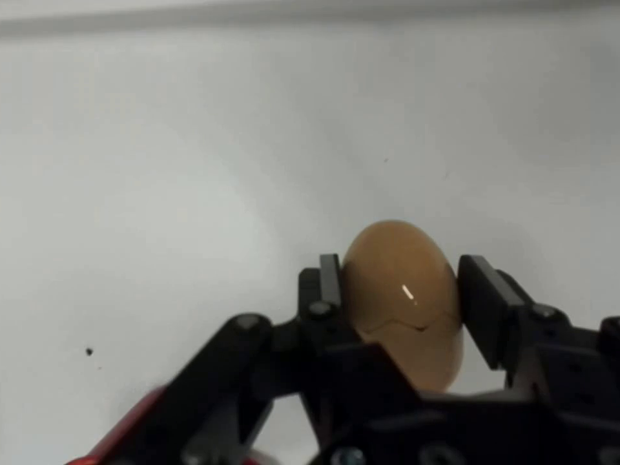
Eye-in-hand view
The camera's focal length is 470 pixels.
the point at (113, 49) camera distance = 11.5 in
viewer distance to the point at (566, 248) = 10.3 in
sensor-to-point at (36, 145) distance = 12.7 in
camera depth of the point at (414, 298) = 6.2 in
depth of the point at (481, 336) = 5.9 in
depth to the point at (15, 41) = 12.0 in
the point at (99, 314) camera range = 13.8 in
